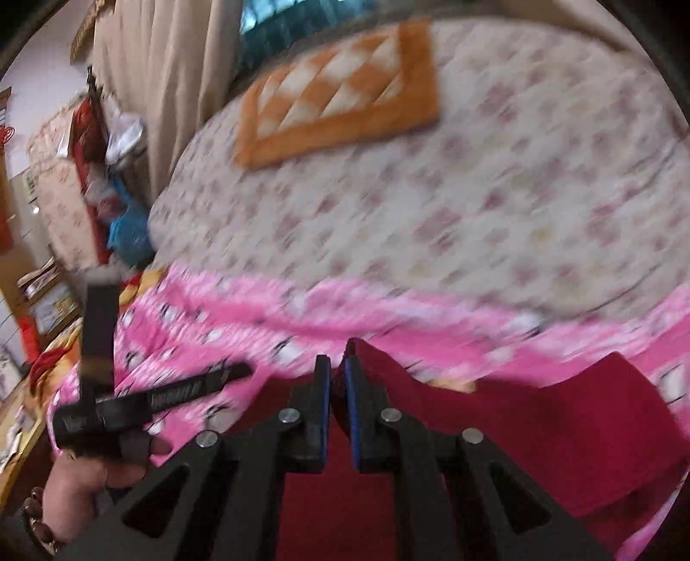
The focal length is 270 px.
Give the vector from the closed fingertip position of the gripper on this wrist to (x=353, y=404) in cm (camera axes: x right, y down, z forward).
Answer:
(0.6, 0.1, -4.4)

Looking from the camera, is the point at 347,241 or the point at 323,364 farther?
the point at 347,241

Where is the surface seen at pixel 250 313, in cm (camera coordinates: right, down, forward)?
(-14.7, 3.4, 45.1)

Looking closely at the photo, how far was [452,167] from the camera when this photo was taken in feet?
1.01

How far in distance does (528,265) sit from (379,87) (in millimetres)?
324

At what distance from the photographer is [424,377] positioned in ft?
0.89

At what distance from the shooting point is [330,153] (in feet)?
1.27

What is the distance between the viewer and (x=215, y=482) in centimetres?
5.3

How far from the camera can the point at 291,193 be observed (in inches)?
17.12

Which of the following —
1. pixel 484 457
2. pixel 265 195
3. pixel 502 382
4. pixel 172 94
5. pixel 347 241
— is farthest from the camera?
pixel 172 94

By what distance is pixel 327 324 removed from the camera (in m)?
0.36

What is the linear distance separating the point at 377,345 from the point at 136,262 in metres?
1.08

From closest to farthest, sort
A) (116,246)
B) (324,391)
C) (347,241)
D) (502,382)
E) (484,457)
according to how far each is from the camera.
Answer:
(484,457) → (324,391) → (502,382) → (347,241) → (116,246)

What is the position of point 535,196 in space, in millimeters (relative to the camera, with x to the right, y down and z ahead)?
(261, -127, 250)

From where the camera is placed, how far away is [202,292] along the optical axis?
52.5cm

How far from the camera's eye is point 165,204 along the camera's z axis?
2.253ft

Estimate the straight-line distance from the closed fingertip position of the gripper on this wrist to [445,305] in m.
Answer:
0.20

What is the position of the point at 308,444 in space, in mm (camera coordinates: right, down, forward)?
(-7, 44, 69)

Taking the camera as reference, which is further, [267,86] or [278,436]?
[267,86]

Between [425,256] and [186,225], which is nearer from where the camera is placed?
[425,256]

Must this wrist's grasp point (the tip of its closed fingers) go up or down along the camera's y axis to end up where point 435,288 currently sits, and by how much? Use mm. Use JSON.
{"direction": "up", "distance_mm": 44}

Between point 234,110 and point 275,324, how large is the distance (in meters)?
0.49

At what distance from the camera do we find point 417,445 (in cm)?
6.2

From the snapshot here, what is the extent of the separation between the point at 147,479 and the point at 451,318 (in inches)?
11.74

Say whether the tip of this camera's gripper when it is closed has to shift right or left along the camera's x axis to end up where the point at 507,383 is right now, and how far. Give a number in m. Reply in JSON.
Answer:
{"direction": "right", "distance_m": 0.173}

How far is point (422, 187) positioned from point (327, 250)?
0.17 metres

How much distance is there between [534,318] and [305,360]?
0.30m
